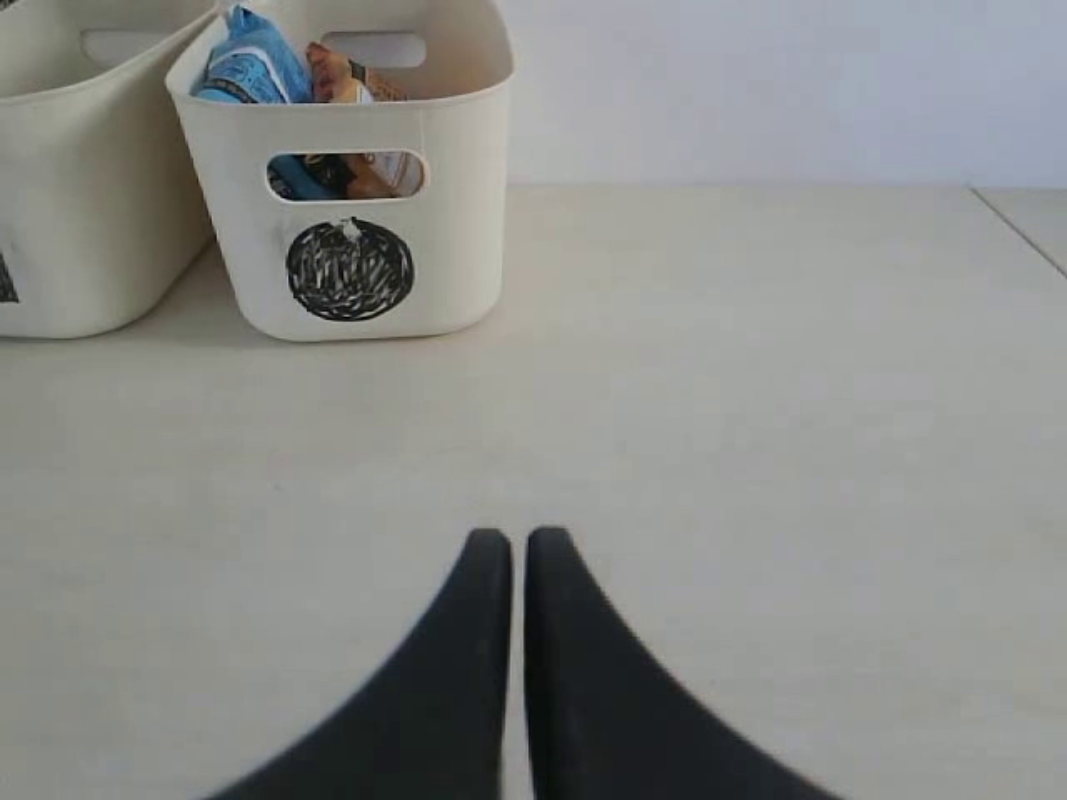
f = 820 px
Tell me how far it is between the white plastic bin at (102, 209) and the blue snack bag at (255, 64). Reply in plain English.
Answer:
About 0.117 m apart.
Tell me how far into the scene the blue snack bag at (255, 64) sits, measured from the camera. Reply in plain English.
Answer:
I'd estimate 0.470 m.
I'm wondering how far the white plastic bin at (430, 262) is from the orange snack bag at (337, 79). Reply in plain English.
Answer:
0.161 m
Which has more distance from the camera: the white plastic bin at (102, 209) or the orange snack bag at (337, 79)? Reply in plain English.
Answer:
I'd go with the orange snack bag.
